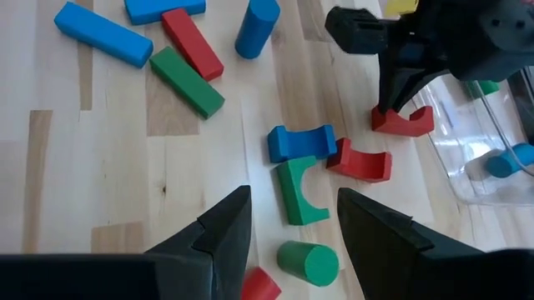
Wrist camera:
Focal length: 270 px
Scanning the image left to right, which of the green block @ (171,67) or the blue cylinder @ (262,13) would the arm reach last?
The blue cylinder.
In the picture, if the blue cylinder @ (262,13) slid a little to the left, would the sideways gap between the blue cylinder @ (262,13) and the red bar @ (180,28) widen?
No.
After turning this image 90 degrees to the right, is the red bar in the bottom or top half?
Top.
